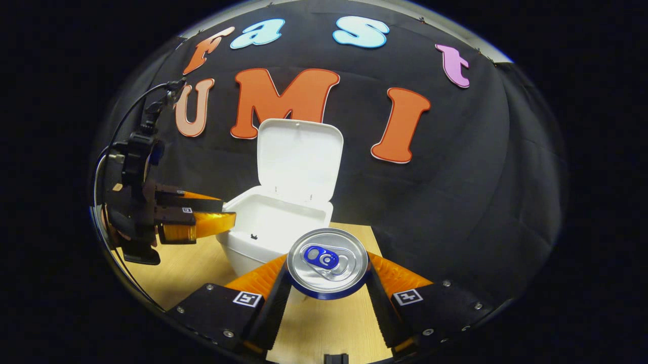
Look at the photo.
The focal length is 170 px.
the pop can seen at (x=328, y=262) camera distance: 4.4 inches
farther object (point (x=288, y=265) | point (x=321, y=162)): point (x=321, y=162)
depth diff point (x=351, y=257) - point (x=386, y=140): -14.5 inches
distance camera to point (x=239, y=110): 17.3 inches
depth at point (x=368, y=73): 14.1 inches
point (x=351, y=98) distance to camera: 16.3 inches
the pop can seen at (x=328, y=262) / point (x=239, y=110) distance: 22.4 inches
